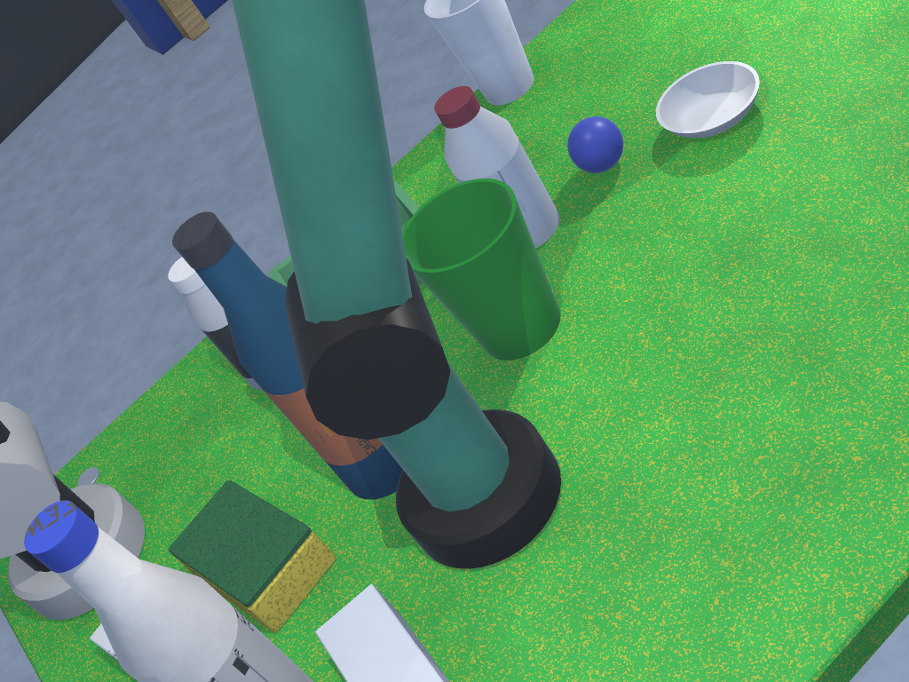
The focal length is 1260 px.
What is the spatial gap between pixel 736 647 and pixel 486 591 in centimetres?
16.1

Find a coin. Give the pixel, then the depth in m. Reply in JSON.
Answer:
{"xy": [89, 476], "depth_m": 1.013}

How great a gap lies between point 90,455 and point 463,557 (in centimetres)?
41.2

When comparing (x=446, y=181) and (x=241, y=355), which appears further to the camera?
(x=446, y=181)

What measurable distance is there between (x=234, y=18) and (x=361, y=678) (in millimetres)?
3109

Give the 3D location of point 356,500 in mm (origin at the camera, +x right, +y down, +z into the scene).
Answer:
(-67, 108, 859)

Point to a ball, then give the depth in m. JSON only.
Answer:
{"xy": [595, 145], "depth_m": 0.945}

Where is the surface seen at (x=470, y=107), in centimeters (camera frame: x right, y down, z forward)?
(1.1, -16.3, 88.1)

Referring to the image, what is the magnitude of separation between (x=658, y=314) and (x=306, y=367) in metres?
0.285

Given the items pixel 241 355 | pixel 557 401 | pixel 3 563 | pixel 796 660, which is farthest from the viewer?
pixel 3 563

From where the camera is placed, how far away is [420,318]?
26.21 inches

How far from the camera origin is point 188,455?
975mm

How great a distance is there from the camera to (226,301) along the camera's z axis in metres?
0.743

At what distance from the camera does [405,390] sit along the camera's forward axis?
2.210ft

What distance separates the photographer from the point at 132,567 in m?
0.623

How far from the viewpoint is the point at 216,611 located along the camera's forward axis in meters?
0.652

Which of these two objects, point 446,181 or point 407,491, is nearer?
point 407,491

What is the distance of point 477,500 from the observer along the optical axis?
756mm

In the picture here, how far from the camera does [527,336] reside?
0.862 metres
